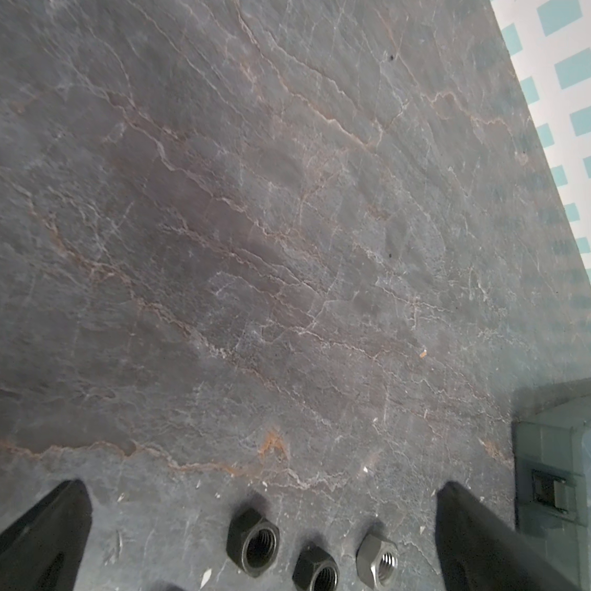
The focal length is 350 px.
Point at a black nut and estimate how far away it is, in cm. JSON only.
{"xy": [253, 539], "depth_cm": 16.0}
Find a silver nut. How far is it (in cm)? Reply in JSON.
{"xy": [378, 552], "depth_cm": 19.9}
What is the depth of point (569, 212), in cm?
48.9
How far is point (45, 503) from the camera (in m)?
0.085
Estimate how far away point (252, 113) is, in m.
0.176
